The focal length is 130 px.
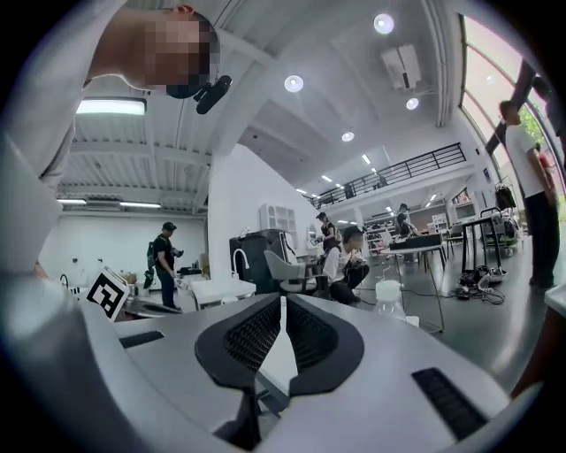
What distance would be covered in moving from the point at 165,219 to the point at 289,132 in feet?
19.141

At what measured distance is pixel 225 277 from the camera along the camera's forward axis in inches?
60.73

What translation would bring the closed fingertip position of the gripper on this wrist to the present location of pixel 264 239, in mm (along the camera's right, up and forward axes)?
(-217, -88, 1425)

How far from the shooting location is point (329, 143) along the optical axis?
19.112 feet

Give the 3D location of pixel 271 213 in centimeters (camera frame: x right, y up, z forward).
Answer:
(-28.1, 31.1, 304.5)

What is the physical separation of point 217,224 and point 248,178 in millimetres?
1776

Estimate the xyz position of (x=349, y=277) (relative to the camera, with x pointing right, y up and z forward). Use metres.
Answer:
(0.780, -0.598, 1.447)

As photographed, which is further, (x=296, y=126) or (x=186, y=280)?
(x=296, y=126)

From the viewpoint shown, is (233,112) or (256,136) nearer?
(233,112)

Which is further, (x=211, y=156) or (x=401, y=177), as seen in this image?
(x=401, y=177)

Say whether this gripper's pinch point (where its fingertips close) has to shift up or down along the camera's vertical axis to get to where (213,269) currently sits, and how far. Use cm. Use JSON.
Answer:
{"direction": "down", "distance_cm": 47.1}

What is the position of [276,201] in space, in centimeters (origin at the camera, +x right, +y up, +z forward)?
(-20.6, 68.4, 347.8)

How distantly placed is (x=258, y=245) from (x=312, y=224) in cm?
307.2

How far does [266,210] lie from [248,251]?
1530 millimetres

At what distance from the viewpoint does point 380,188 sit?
4652 mm

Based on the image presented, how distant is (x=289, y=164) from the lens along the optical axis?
6.927m

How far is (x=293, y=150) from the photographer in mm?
6186

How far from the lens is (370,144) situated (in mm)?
4712

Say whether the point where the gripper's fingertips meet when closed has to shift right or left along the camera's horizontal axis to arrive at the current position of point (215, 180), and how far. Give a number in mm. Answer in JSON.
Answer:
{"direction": "left", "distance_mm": 958}

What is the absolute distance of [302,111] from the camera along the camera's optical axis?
13.872 feet

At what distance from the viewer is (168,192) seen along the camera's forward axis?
108.15 inches

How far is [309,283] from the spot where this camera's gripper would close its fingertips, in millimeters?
1155

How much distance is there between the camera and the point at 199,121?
4.463ft

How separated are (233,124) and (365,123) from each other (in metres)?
6.169

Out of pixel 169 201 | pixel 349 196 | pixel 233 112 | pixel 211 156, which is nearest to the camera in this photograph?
pixel 233 112

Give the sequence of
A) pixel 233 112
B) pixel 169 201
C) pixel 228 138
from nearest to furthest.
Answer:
pixel 233 112 → pixel 228 138 → pixel 169 201

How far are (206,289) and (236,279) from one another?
0.968 ft
